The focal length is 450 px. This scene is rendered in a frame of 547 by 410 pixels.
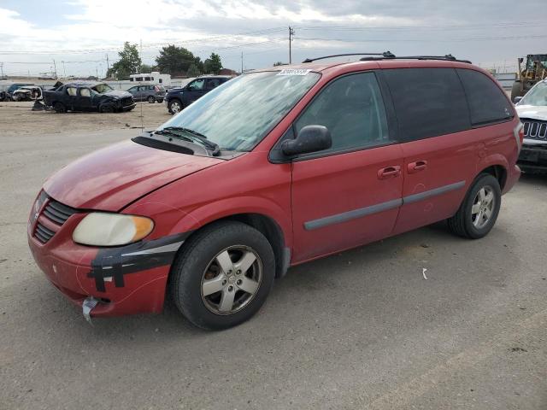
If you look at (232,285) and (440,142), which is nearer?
(232,285)

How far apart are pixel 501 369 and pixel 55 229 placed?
9.09 feet

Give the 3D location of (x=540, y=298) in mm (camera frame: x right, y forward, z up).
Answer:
(2056, 3500, -720)

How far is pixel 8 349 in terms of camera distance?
281 cm

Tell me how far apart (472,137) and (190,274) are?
9.92 feet

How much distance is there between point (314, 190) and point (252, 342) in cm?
112

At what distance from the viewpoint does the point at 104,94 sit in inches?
944

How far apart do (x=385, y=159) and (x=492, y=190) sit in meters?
1.83

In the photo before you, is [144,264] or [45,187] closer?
[144,264]

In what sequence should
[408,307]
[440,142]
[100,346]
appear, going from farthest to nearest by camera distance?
1. [440,142]
2. [408,307]
3. [100,346]

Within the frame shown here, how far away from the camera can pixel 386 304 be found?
3.41 m

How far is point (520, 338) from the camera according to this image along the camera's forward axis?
295 centimetres

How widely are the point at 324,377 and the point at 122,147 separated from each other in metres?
2.29

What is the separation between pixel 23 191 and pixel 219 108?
426 centimetres

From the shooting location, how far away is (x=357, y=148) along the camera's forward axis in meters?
3.50

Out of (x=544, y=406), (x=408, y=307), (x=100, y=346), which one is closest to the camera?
(x=544, y=406)

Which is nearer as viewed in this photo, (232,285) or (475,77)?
(232,285)

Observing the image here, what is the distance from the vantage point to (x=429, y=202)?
13.4 ft

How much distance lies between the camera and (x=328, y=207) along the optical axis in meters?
3.36

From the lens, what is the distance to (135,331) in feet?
9.91

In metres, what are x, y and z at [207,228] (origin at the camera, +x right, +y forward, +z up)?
(-0.42, 2.85, -0.15)

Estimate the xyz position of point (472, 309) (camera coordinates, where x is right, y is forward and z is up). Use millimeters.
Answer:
(1456, 3332, -767)

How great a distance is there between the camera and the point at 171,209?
8.71 feet
